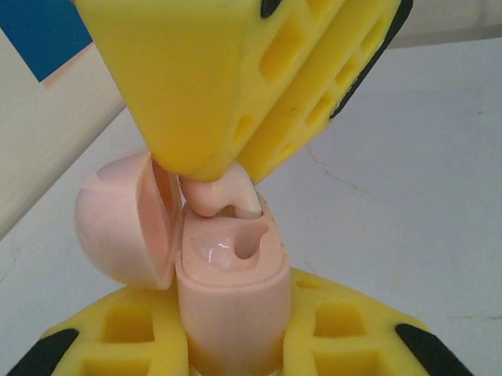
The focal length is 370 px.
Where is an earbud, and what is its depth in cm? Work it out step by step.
Position in the image: (222, 194)
Edges: (189, 205), (254, 188)
Apparent size = √((254 − 189)² + (205 − 188)²) = 67 px
Physical size ≈ 1.4 cm
Distance from the camera = focal length × physical size ÷ apparent size = 370 × 1.4 ÷ 67 = 7.7 cm
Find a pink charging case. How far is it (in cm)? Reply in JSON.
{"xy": [233, 292], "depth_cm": 5.7}
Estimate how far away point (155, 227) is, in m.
0.065
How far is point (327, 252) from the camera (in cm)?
34.6
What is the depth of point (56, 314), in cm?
38.9
